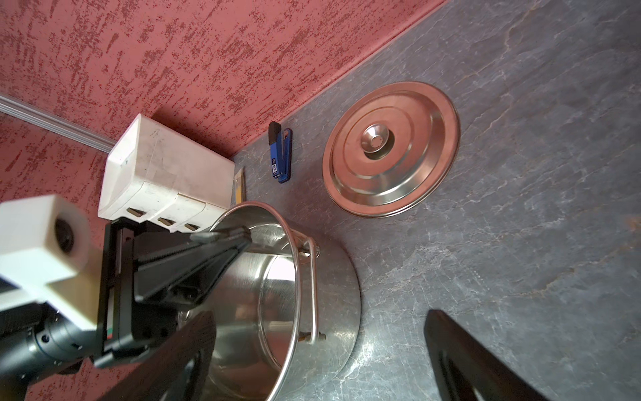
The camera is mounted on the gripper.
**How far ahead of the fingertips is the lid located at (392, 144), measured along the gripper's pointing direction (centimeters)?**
33.6

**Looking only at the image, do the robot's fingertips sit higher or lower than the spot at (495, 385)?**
higher

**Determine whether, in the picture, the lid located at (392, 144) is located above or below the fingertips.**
above

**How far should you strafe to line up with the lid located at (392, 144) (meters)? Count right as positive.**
+0.133

